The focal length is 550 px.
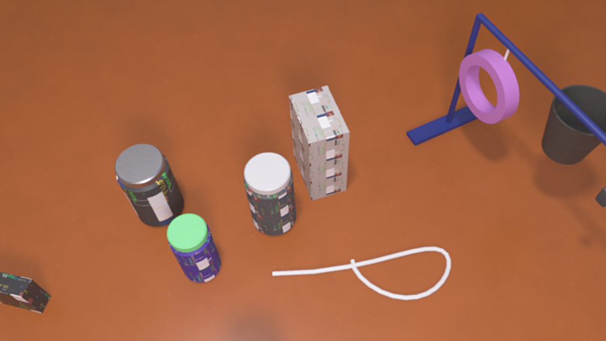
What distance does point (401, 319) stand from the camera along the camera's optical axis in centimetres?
80.9

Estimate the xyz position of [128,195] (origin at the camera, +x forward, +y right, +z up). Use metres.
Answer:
(0.829, -0.264, -0.037)

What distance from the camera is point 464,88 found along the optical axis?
2.841 ft

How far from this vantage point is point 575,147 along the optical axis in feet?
2.44

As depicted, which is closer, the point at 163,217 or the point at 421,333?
the point at 421,333

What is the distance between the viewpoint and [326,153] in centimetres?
82.6

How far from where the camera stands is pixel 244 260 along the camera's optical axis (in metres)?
0.87

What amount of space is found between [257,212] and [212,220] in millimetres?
115

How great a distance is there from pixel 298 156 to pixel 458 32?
47.6 centimetres

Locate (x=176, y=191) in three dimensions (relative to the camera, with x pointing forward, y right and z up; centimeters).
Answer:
(88.1, -20.3, -3.4)

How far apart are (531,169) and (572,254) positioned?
0.537 feet

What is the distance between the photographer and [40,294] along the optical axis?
81.9 cm

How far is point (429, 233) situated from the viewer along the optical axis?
2.906 feet

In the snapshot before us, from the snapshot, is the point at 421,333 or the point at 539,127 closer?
the point at 421,333

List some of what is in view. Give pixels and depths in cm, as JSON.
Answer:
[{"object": "jar", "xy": [270, 193], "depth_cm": 78.5}, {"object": "box", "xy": [319, 142], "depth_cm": 79.8}]

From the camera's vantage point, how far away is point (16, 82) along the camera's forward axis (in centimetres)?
110.5

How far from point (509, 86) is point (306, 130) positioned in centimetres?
29.6
